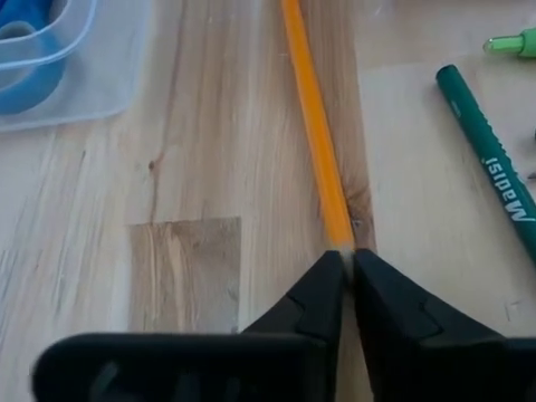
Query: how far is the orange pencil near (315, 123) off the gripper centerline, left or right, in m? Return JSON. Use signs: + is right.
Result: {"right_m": -0.011}
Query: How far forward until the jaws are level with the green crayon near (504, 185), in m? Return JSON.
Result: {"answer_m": 0.010}
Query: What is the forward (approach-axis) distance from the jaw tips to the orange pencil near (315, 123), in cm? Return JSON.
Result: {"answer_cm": 3.5}
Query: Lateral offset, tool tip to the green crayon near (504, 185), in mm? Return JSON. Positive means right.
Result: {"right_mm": 47}
